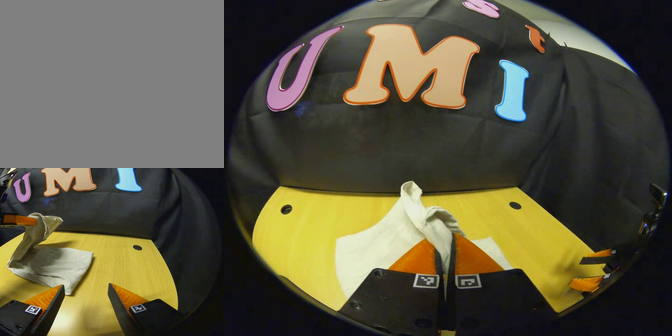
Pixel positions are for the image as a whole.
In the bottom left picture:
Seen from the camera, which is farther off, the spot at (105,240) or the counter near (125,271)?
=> spot at (105,240)
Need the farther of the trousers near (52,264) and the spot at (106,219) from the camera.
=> spot at (106,219)
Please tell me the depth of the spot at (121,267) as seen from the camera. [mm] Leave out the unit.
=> 384
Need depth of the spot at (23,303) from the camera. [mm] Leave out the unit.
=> 46
